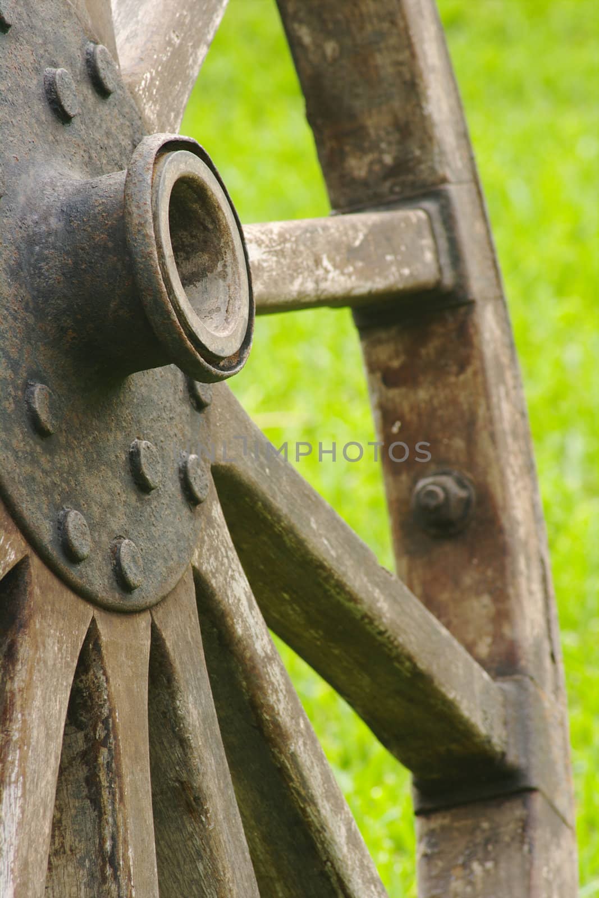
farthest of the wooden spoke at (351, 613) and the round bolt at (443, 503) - the round bolt
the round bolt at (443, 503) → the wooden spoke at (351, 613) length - 18.8 centimetres
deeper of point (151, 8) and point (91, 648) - point (151, 8)
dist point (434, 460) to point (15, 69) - 44.5 centimetres
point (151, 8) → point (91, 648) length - 32.6 centimetres
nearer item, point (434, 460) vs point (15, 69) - point (15, 69)
